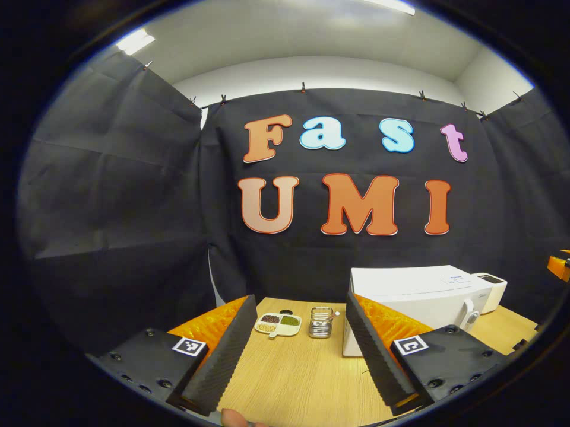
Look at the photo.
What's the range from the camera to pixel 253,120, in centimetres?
The camera is 100.5 centimetres from pixel 253,120.

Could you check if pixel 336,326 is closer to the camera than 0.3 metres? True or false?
False

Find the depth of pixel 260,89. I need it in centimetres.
Roughly 104.0 centimetres from the viewpoint.

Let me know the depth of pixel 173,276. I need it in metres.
I'd say 0.721 metres.

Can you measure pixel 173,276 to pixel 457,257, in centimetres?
Around 144.3 centimetres, point to point.

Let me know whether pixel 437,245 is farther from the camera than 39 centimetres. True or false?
True

